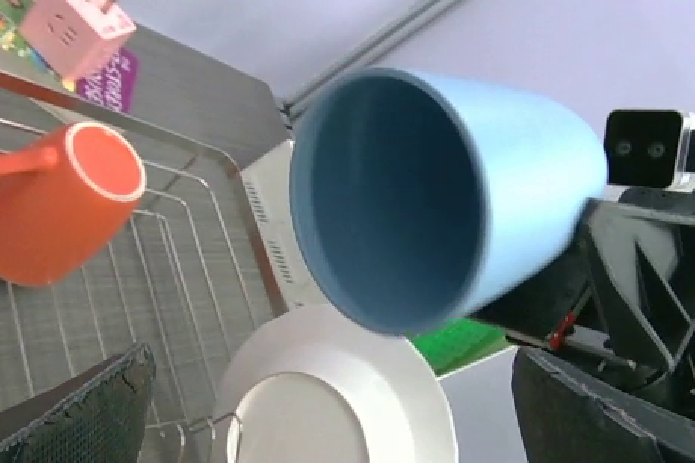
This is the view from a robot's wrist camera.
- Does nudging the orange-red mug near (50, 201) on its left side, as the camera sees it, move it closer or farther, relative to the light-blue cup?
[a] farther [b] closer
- [b] closer
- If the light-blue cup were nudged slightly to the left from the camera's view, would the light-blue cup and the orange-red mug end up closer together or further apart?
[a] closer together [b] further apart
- [a] closer together
